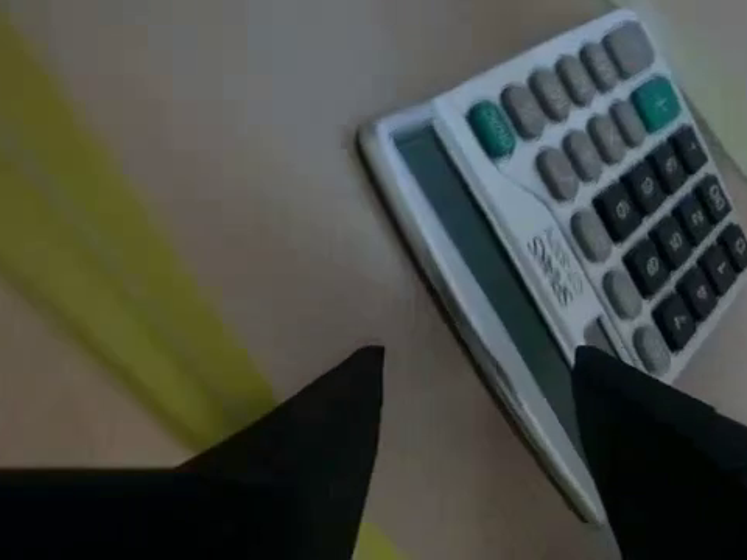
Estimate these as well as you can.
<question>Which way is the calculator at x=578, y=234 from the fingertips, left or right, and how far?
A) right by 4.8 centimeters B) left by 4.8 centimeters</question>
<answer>A</answer>
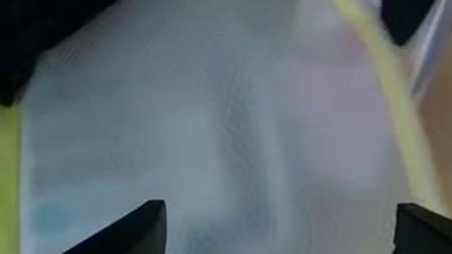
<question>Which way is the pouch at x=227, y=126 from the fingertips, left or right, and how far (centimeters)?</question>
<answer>Left by 1.2 centimeters</answer>
